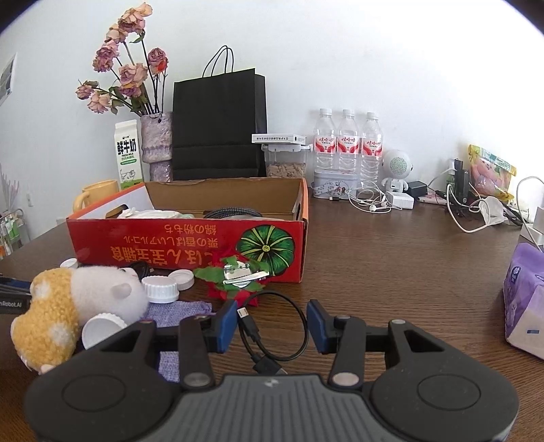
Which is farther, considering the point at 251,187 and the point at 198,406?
the point at 251,187

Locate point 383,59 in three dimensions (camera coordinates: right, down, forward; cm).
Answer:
(30.5, -51.7, 51.0)

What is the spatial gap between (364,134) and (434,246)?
384 mm

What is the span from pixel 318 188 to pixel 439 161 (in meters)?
0.396

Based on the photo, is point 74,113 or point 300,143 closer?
point 300,143

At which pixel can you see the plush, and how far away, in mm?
(68, 306), 146 mm

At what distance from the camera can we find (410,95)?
0.537 meters

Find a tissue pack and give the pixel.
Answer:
(525, 299)

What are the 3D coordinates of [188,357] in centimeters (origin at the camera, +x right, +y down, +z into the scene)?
(-2.4, 3.2, 6.6)

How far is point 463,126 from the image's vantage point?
0.527 meters

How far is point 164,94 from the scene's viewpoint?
2.189 ft

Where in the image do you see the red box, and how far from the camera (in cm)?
[170,252], 26.4 cm

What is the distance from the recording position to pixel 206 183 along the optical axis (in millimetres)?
455

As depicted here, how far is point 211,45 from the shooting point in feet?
1.890

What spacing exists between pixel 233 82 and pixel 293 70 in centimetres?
18.0

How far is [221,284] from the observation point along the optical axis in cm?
21.6

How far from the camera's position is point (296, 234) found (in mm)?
240

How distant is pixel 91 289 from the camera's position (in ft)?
0.525

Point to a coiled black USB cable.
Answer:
(252,332)

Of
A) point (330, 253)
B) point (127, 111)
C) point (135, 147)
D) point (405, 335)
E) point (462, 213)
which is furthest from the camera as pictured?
point (127, 111)

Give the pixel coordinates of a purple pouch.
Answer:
(180, 311)

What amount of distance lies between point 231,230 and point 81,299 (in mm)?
153
